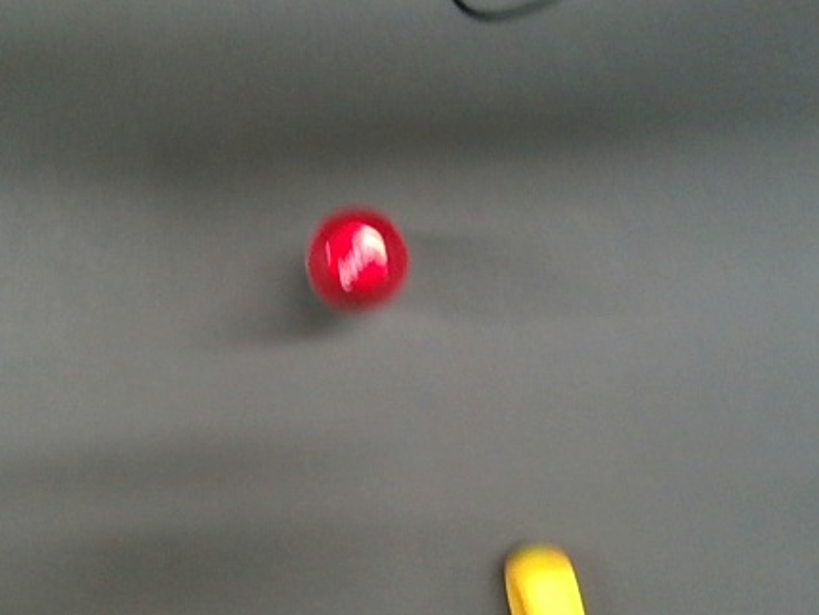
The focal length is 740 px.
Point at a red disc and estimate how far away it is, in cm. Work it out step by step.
Position in the image: (357, 262)
Edges: (306, 260), (407, 260)
Span in pixels = 407 - 306 = 101 px
Physical span ≈ 4.5 cm
Depth = focal length × physical span / span in pixels = 740 × 4.5 / 101 = 33.0 cm
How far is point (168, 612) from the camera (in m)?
0.513
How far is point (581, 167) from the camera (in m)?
0.469
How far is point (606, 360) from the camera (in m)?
0.485
